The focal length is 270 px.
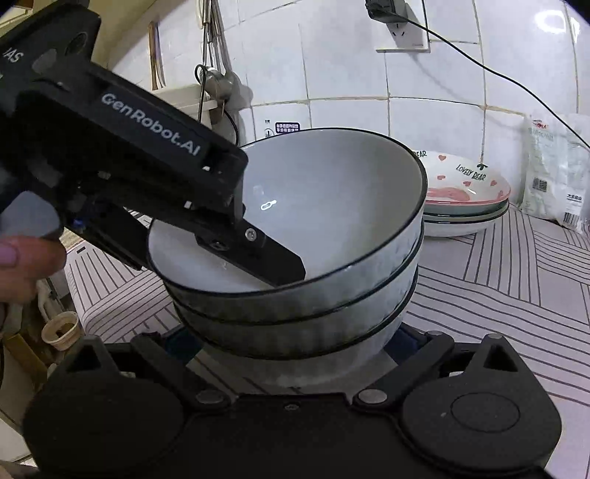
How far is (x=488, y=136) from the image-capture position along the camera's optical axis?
11.52 inches

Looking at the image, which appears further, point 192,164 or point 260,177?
point 260,177

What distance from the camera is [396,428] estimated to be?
47 millimetres

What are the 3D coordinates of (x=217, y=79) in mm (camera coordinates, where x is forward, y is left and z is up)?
(467, 149, 364)

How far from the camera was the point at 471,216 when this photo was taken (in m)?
0.195

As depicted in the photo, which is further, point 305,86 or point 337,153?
point 305,86

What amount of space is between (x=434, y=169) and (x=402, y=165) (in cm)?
27.3

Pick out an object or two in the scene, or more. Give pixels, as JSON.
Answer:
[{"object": "power cord", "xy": [497, 74]}]

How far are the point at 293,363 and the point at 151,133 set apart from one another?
0.267 feet

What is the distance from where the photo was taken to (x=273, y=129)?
21.01 inches

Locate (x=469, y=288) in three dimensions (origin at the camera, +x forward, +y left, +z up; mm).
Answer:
(178, -137, -24)

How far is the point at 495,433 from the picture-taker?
36 mm

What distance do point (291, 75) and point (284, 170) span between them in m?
0.408

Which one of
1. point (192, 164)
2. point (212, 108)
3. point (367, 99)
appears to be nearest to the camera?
point (192, 164)

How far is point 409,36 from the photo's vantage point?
0.279 m

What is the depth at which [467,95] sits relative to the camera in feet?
0.925

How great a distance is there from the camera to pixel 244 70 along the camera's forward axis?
1.617ft

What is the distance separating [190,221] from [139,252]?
7.7cm
